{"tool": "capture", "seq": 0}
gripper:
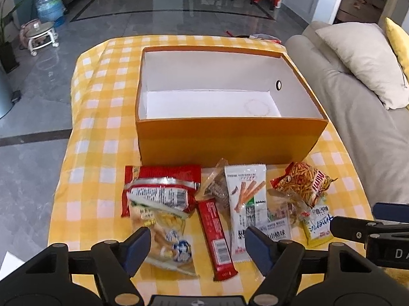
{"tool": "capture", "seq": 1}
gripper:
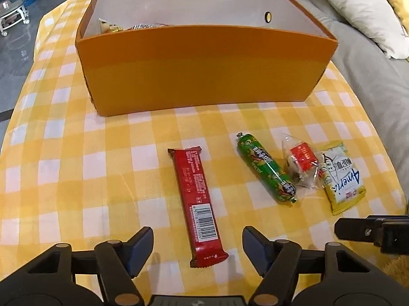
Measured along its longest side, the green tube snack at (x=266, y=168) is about 9.9 cm.
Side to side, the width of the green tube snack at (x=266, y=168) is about 2.4 cm.
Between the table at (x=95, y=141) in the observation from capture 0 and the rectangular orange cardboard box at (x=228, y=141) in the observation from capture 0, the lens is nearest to the rectangular orange cardboard box.
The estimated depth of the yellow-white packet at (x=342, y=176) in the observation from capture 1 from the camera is 25.1 cm.
